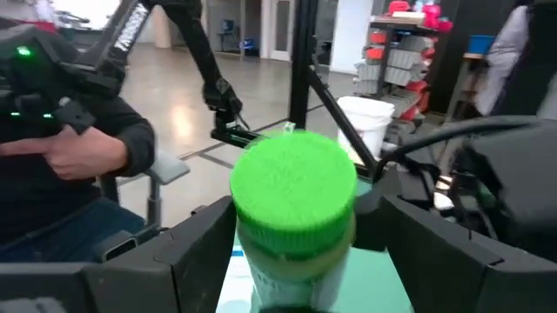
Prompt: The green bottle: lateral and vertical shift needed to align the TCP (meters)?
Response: 0.006 metres left and 0.016 metres up to line up with the green bottle.

